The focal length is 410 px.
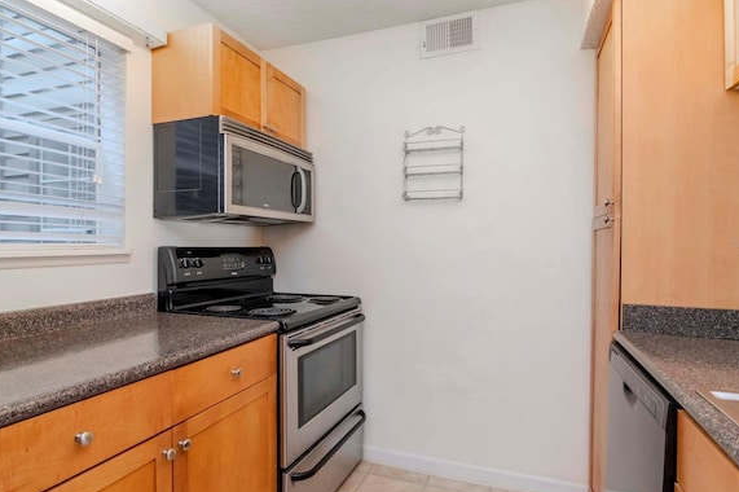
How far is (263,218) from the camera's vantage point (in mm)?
2108

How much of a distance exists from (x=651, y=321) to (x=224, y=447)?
1558 millimetres

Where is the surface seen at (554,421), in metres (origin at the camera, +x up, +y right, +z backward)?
(-0.88, 0.93, -2.08)

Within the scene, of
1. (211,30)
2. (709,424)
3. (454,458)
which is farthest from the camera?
(454,458)

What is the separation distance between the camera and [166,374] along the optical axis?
1.15 metres

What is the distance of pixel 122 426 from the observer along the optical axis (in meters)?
1.02

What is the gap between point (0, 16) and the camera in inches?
53.0

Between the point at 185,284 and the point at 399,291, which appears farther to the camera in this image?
the point at 399,291

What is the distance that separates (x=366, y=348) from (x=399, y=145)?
3.92 feet

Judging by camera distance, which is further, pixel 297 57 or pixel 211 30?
pixel 297 57

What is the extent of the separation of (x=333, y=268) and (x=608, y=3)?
71.6 inches

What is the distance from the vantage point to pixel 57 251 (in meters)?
1.48

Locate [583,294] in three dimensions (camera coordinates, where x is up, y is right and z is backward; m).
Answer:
(-0.24, 1.05, -2.03)

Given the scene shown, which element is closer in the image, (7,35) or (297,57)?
(7,35)

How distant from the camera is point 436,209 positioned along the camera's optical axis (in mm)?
2268

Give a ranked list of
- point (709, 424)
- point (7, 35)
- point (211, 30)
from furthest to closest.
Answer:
point (211, 30)
point (7, 35)
point (709, 424)

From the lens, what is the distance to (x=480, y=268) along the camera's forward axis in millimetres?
2195

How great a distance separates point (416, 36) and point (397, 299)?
1492mm

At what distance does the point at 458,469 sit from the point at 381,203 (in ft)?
4.95

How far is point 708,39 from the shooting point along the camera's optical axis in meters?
1.42

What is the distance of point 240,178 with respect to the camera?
1.86 meters

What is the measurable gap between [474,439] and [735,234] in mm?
1502

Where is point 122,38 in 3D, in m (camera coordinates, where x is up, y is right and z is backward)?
(0.89, -1.06, -1.74)
